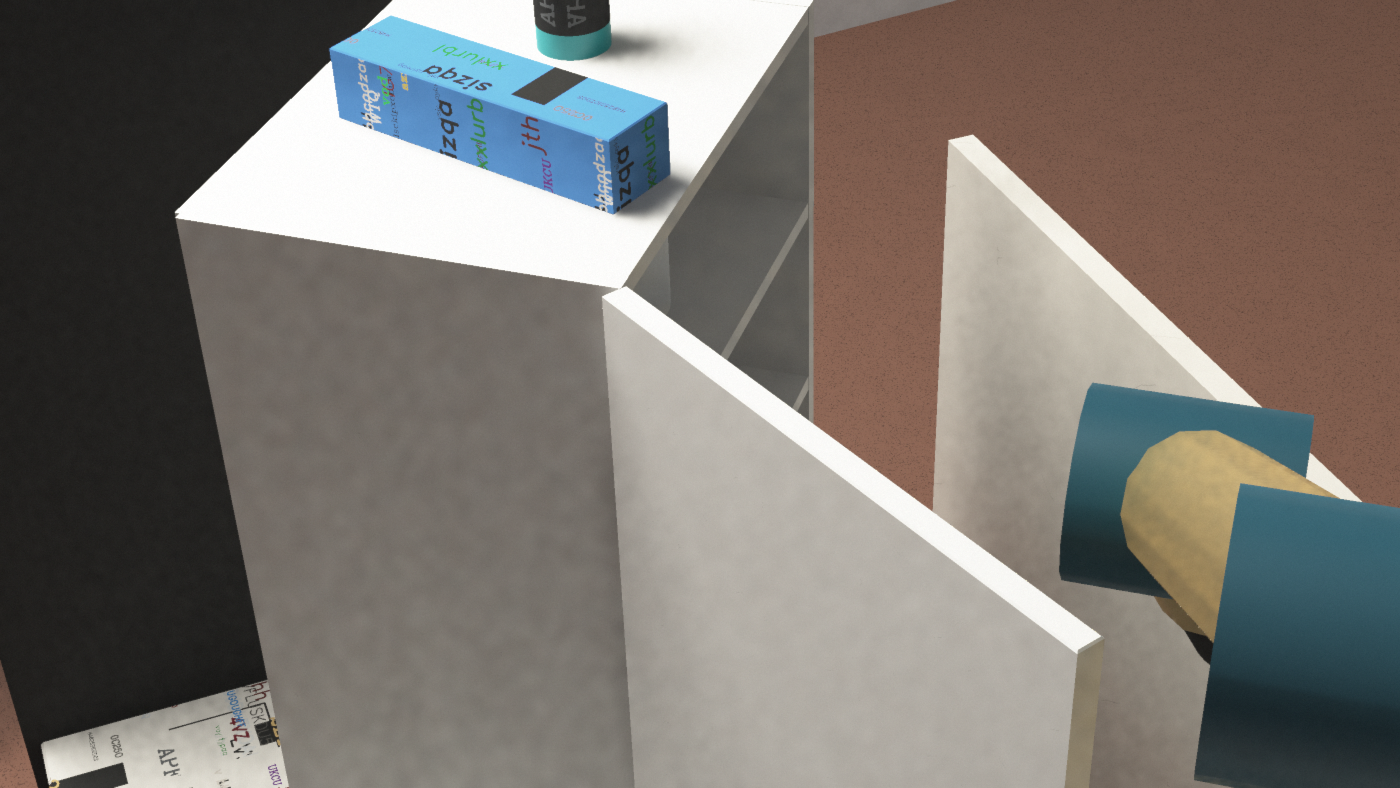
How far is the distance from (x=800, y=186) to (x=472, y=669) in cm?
35.9

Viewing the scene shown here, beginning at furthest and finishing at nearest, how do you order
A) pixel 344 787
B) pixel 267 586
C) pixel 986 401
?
pixel 986 401, pixel 344 787, pixel 267 586

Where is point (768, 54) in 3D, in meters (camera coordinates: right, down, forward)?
(0.038, -0.189, 1.193)

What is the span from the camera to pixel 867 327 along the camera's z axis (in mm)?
3011

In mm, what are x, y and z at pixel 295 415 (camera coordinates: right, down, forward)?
(-211, 11, 1116)

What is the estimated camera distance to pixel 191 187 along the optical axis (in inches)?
52.55

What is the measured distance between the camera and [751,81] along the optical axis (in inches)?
45.95

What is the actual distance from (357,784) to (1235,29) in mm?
2845

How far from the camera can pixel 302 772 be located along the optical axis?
50.59 inches

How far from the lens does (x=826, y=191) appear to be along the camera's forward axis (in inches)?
130.80

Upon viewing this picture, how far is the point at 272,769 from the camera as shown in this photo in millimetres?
1495

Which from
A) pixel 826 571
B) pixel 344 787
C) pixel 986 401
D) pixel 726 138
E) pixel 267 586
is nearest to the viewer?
pixel 826 571

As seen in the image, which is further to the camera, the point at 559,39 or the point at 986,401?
the point at 986,401

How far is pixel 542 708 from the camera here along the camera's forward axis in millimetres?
1183

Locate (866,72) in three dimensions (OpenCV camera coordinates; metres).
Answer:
(0.283, -0.546, 3.644)

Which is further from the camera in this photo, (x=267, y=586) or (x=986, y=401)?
(x=986, y=401)

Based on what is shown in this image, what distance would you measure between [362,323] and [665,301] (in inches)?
8.28

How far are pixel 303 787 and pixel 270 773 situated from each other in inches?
8.27

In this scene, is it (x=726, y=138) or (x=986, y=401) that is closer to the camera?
(x=726, y=138)

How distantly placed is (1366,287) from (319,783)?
2162mm

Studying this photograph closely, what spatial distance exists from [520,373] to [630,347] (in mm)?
80

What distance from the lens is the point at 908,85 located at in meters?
3.60

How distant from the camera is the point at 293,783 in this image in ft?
4.25
